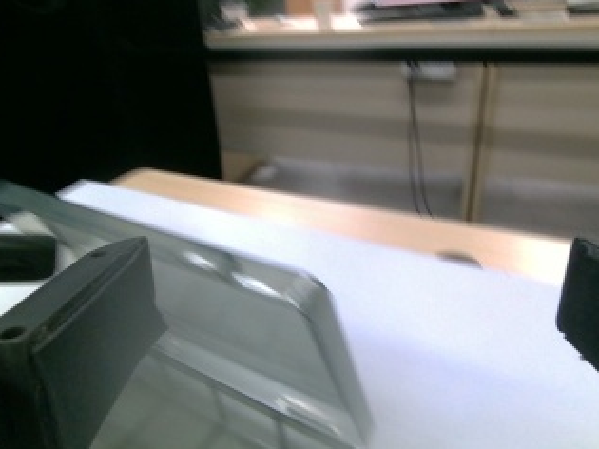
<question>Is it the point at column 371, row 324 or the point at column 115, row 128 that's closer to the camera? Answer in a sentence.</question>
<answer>The nearer one is the point at column 371, row 324.</answer>
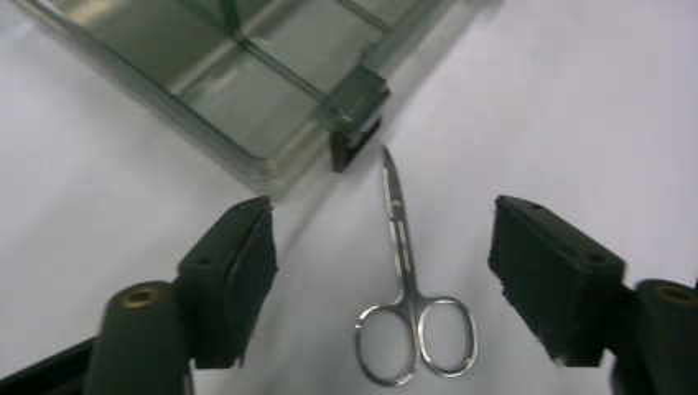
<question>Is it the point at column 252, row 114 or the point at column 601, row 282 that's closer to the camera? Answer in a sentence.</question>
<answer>The nearer one is the point at column 601, row 282.</answer>
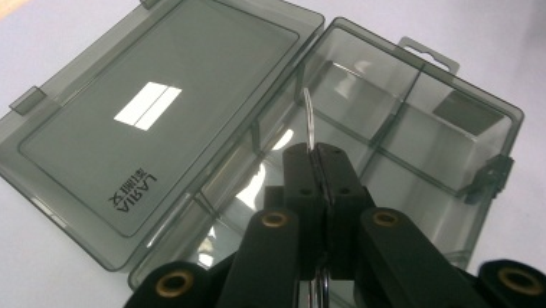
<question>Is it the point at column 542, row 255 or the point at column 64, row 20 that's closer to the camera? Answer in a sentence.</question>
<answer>The nearer one is the point at column 542, row 255.</answer>
